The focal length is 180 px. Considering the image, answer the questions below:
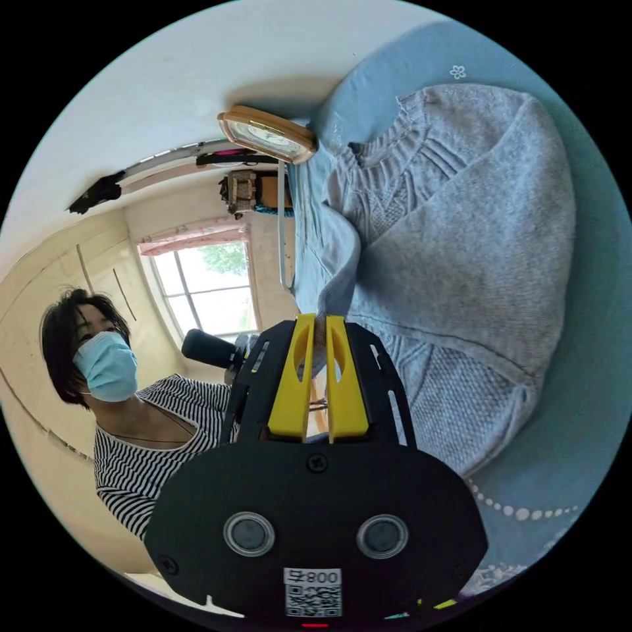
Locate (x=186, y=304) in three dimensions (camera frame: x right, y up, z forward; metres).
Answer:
(-3.353, 0.408, 3.993)

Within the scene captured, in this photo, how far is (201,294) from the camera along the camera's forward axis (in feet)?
12.887

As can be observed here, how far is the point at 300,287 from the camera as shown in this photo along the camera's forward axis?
124.9 centimetres

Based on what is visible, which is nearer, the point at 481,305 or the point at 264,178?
the point at 481,305

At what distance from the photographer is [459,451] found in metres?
0.176

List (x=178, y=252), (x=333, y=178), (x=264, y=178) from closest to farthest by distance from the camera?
(x=333, y=178)
(x=264, y=178)
(x=178, y=252)

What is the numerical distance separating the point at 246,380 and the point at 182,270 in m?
4.685

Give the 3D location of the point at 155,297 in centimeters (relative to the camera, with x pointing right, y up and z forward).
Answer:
(-382.7, 53.1, 332.1)

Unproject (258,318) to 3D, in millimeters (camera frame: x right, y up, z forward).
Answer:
(-1480, 40, 4410)

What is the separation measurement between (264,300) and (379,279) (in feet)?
13.403

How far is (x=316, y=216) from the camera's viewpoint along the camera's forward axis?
27.96 inches

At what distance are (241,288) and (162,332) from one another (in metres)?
2.521

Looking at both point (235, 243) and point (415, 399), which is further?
point (235, 243)

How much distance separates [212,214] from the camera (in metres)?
2.762

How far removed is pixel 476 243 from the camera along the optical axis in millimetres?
130

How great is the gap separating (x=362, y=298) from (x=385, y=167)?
262 mm

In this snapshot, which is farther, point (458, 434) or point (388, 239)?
point (388, 239)

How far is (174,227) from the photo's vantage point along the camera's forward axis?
2.660 metres

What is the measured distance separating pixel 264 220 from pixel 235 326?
2.860m

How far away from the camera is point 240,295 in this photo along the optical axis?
4.129m

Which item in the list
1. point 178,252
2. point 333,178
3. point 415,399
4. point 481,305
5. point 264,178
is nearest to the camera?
point 481,305

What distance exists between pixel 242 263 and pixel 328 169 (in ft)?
11.917

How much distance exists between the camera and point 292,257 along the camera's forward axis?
3.731m
